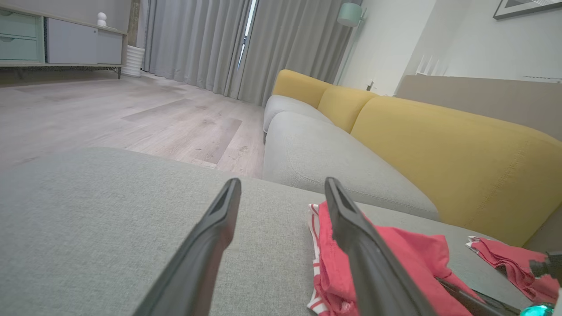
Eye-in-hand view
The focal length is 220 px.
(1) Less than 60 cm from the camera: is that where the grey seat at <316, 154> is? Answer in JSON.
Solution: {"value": false}
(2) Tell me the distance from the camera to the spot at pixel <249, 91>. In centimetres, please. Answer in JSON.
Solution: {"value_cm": 350}
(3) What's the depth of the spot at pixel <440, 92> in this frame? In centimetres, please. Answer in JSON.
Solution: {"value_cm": 131}
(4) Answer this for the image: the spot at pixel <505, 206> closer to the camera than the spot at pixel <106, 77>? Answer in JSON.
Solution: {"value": true}
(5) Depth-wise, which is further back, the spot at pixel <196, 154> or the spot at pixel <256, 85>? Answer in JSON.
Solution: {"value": "spot at pixel <256, 85>"}
